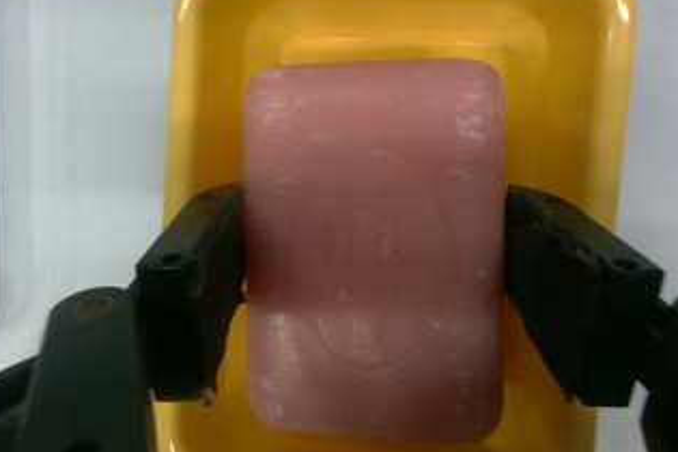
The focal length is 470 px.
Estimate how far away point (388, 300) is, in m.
0.08
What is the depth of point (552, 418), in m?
0.09
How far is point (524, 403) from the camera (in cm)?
10.6
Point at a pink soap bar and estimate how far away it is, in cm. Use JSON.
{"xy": [375, 134], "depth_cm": 7.8}
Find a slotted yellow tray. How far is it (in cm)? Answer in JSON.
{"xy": [519, 5], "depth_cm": 10.4}
